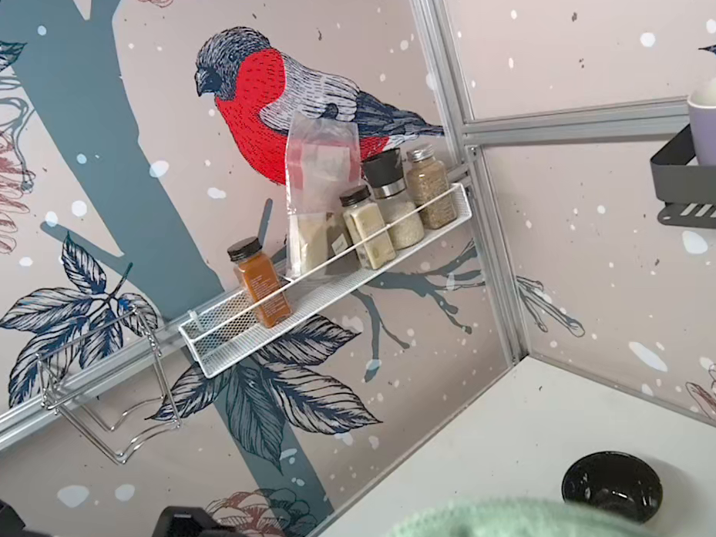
Report the depth value at pixel (x=391, y=132). Use inches.
approx. 33.2 inches
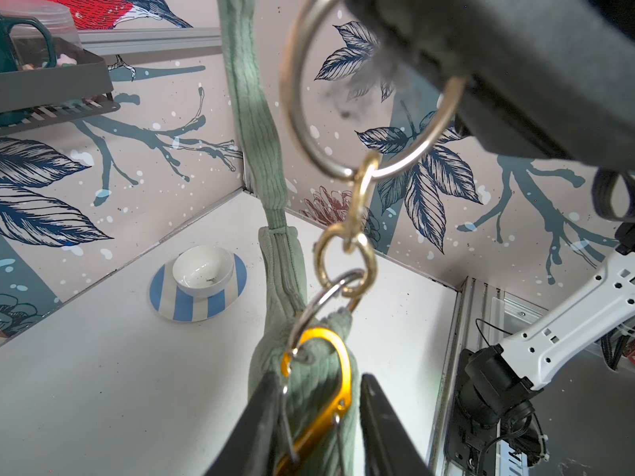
Report the depth value at pixel (x=560, y=311). Use inches.
approx. 13.7 inches
